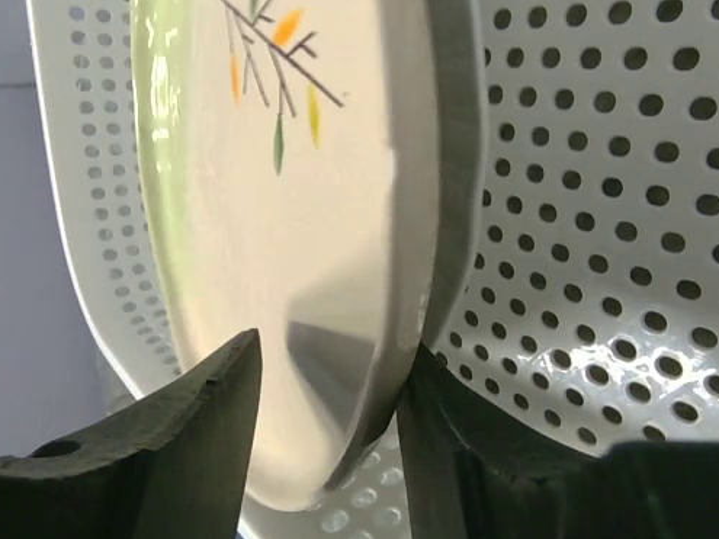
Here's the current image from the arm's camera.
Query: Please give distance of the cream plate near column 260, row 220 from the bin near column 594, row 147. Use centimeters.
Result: 9.3 centimeters
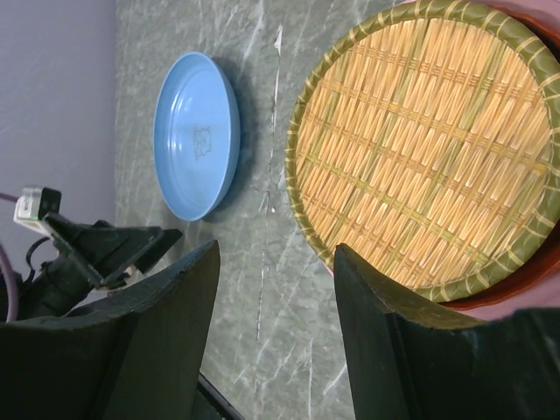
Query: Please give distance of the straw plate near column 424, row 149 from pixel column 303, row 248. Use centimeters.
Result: 14.6 centimeters
